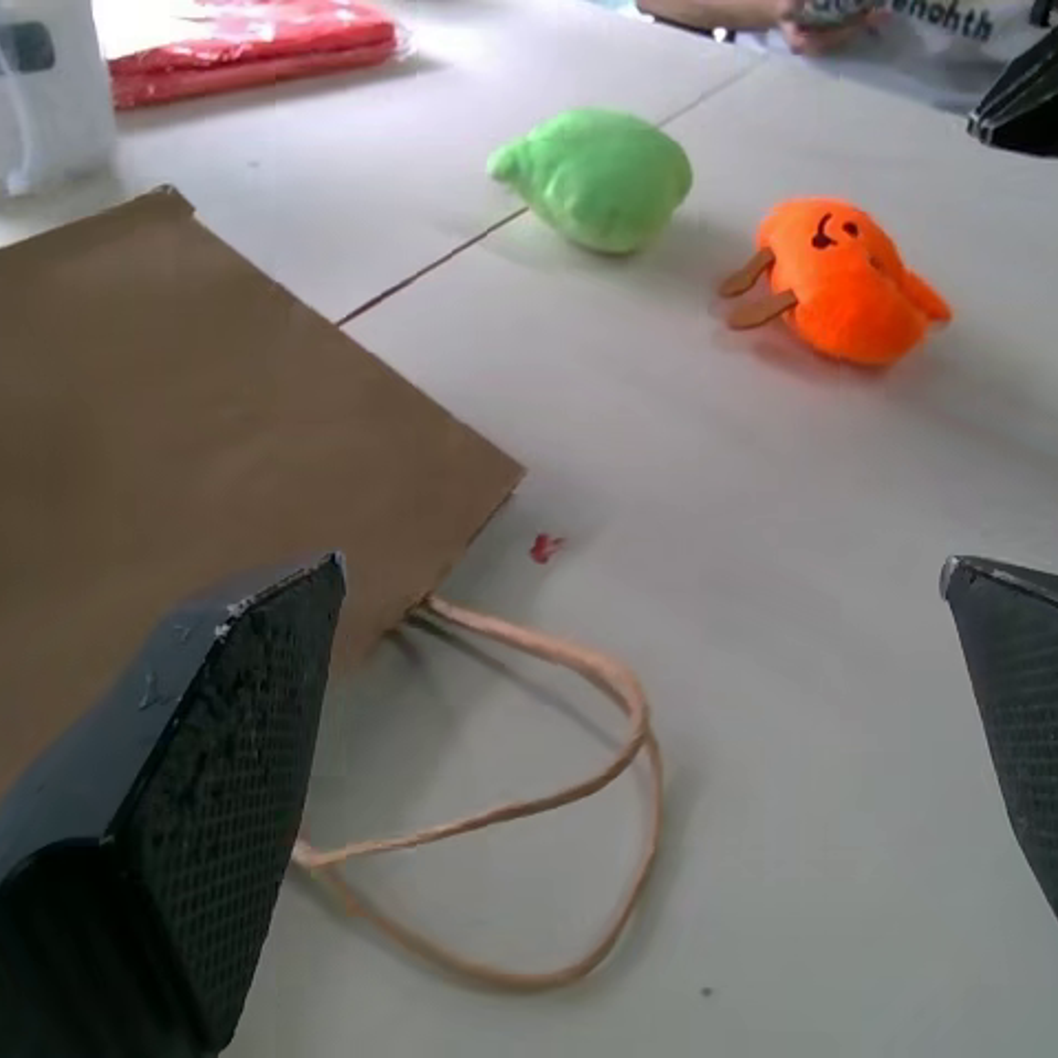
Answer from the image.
**Question:** Reading this image like a line of Arabic text, which would you reach first, the orange plush toy near (845, 292) or the light green plush toy near (598, 175)?
**Answer:** the orange plush toy

**Question:** Someone sees this photo directly on a screen. Which half, right or left, should they look at to find the orange plush toy near (845, 292)?
**Answer:** right

